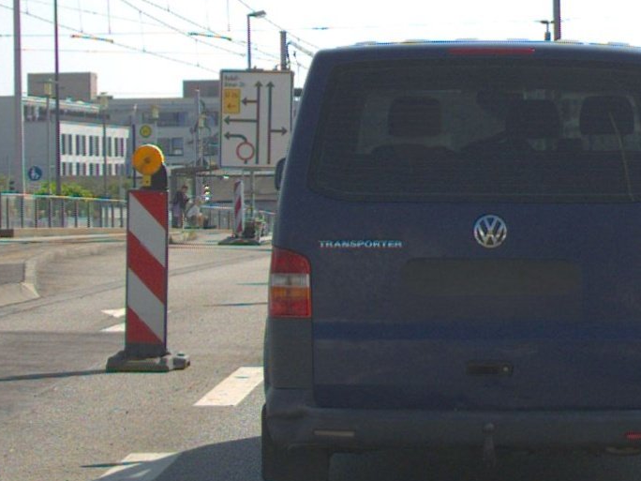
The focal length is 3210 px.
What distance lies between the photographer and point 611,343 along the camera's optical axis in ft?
40.3

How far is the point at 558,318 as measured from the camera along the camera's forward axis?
12.3 metres

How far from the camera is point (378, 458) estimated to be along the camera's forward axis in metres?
12.3

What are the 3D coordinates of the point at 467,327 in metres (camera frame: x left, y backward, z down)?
(-0.56, -12.31, 0.33)

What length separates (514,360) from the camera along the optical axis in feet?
40.4

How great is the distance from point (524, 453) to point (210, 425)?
5.07m

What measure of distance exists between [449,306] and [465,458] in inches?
23.4

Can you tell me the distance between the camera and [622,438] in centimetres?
1225

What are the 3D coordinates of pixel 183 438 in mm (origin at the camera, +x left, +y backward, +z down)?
(699, -16528, 1002)

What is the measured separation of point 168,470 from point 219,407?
355 cm

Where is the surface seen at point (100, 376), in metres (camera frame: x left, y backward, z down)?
(1.41, -20.81, 0.87)

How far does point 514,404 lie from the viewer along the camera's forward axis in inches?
485

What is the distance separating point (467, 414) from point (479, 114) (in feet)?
3.76

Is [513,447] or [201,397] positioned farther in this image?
[201,397]

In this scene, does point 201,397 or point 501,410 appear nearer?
point 501,410

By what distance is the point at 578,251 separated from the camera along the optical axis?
40.4 feet

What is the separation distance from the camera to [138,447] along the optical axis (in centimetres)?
1608

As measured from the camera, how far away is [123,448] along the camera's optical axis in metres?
16.1

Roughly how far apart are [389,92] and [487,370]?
1.13m

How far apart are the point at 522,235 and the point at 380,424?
2.97 feet
